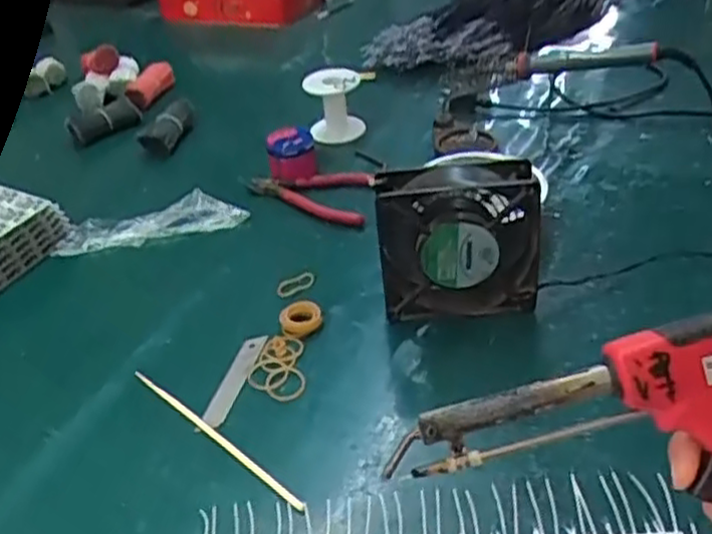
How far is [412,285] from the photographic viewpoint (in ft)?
1.943

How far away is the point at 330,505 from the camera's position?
458 millimetres

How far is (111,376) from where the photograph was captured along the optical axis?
1.859 ft

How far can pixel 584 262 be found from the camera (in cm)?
61.9

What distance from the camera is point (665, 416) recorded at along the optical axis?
12.08 inches

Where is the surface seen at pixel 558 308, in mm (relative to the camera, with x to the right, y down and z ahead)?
(161, 33, 582)

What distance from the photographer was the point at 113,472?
50.0 cm

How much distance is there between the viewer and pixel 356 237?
692mm

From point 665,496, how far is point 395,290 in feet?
0.804

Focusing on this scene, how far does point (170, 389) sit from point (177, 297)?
0.356 ft

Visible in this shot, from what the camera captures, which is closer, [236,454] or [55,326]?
[236,454]

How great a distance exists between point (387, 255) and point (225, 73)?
2.448 ft

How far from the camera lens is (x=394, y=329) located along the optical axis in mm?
595

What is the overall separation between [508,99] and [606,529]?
0.525 m

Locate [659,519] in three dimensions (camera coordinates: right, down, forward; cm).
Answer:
(17.6, 14.6, 42.5)

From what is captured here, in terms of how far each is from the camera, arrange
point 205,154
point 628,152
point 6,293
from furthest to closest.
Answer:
point 205,154
point 628,152
point 6,293

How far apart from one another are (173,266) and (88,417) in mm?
181

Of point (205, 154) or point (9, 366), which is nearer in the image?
point (9, 366)

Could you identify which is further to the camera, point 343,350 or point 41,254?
point 41,254

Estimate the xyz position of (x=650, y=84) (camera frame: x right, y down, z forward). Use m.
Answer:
(0.334, -0.207, 0.832)

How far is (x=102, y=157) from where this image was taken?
0.894 m

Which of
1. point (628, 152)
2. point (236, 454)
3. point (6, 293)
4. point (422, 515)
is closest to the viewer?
point (422, 515)

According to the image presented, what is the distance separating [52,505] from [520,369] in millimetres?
352
